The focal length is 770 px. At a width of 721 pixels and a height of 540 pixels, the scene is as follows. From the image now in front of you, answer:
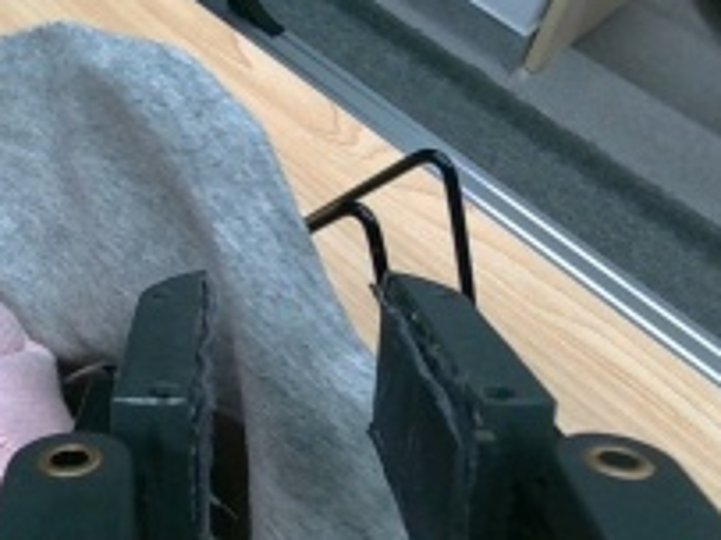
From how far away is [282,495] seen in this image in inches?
4.79

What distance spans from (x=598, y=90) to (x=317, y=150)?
1.175m

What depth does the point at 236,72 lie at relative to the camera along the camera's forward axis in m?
0.454

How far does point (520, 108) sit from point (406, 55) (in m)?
0.225

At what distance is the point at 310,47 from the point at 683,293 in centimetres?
73.6

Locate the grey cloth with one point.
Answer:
(101, 182)

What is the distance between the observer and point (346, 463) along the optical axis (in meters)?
0.122

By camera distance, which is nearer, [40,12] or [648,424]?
[648,424]

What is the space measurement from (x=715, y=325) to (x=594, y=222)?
0.225m

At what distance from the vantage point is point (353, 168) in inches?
16.75

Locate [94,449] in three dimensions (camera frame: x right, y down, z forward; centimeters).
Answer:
(-2.4, 1.6, 6.6)

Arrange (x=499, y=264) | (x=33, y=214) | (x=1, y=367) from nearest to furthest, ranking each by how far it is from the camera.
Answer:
(x=1, y=367) → (x=33, y=214) → (x=499, y=264)

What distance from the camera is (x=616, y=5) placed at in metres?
1.632

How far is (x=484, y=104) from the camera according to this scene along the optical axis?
4.608ft

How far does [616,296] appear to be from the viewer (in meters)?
1.196

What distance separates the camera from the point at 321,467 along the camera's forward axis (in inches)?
4.80

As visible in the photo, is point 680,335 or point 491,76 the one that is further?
point 491,76

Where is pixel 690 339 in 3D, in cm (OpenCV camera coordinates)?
(45.6, 9.9, 117.5)
